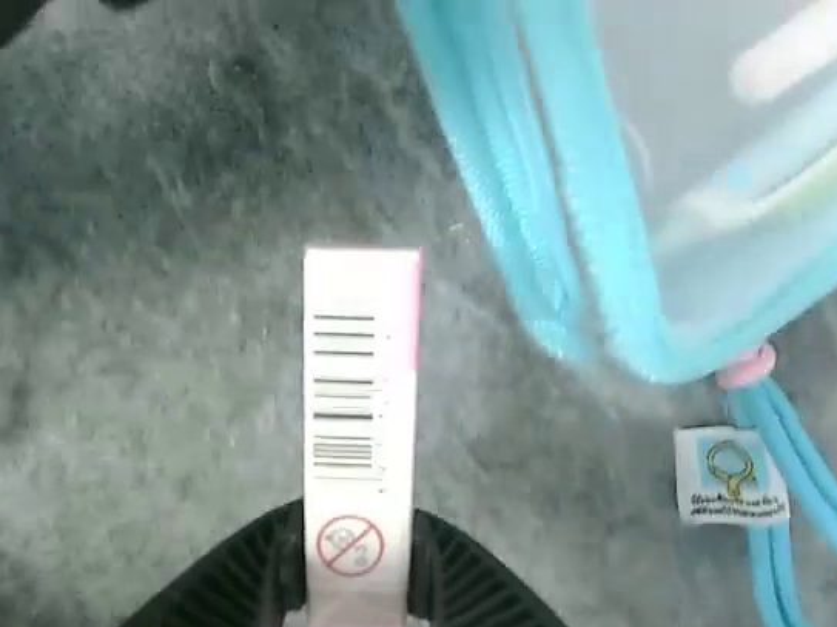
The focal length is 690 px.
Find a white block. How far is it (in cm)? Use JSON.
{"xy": [361, 401], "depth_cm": 10.3}
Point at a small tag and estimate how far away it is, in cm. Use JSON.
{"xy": [731, 478], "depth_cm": 20.7}
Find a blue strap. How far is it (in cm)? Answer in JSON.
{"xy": [773, 593], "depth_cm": 21.9}
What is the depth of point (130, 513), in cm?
20.5
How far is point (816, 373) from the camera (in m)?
0.197
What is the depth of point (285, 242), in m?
0.180
